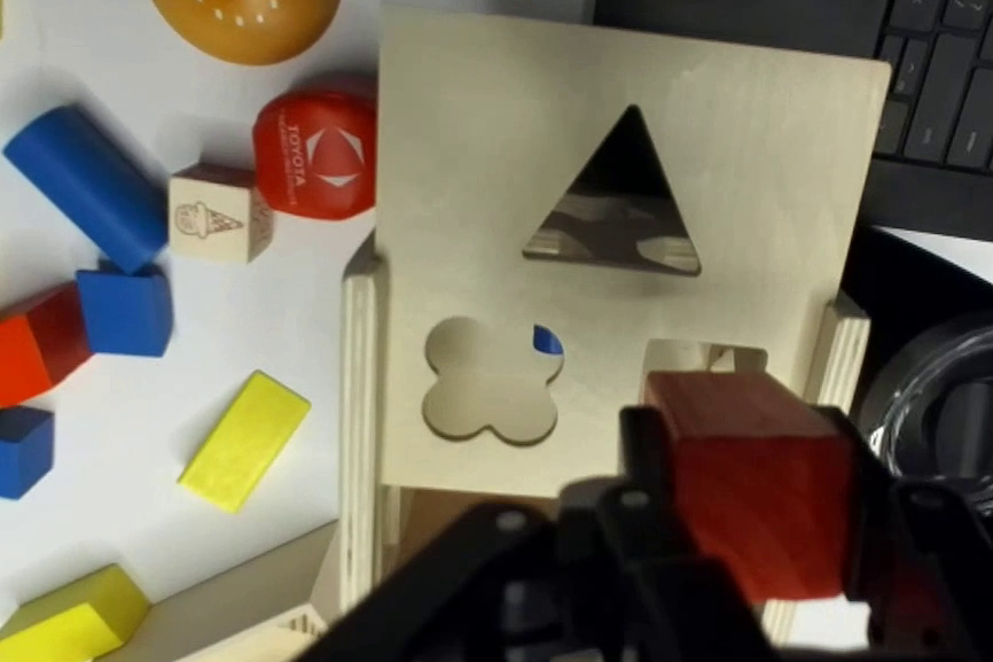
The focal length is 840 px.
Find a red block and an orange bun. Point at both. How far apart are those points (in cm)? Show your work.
Red block: at (21, 352), depth ≈ 32.2 cm
Orange bun: at (250, 2), depth ≈ 29.5 cm
Offset across the image ≈ 15.7 cm
Depth offset = 32.2 - 29.5 = 2.7 cm
Distance = √(offset across the image² + depth offset²) = √(15.7² + 2.7²) = 15.9 cm
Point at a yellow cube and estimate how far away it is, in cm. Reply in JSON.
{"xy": [77, 622], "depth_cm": 38.3}
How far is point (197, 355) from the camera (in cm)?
36.5
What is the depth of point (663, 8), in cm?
31.0
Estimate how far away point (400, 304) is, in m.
0.221
